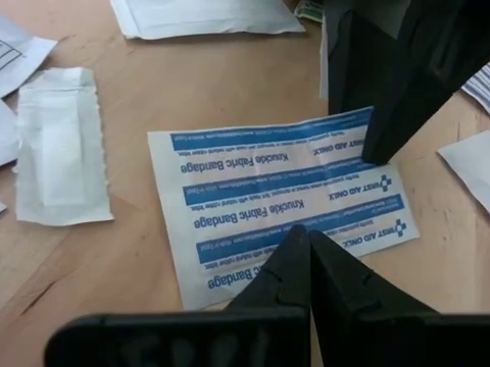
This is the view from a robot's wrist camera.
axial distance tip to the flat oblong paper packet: 0.5 inches
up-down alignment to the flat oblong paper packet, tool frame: up 0.5 inches
